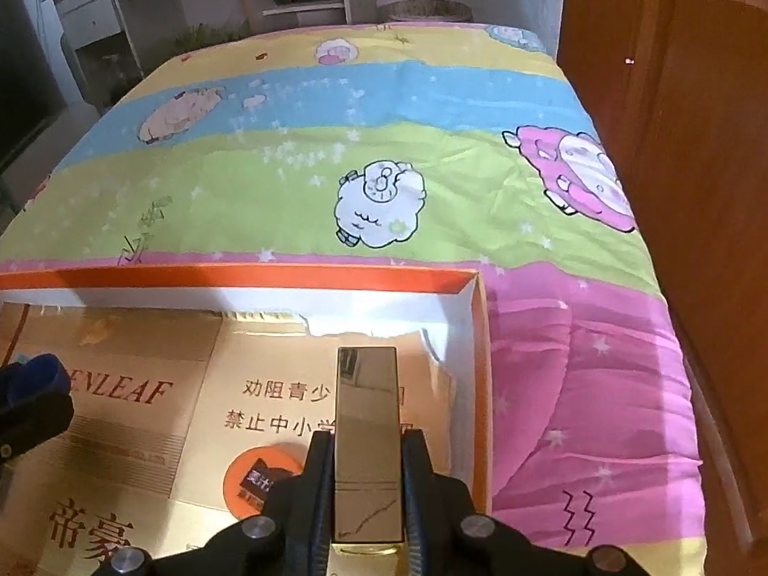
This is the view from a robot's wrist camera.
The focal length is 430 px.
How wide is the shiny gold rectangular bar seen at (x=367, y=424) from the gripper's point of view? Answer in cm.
1.8 cm

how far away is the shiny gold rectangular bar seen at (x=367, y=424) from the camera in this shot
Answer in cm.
11.6 cm

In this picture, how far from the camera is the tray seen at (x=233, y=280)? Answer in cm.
17.1 cm

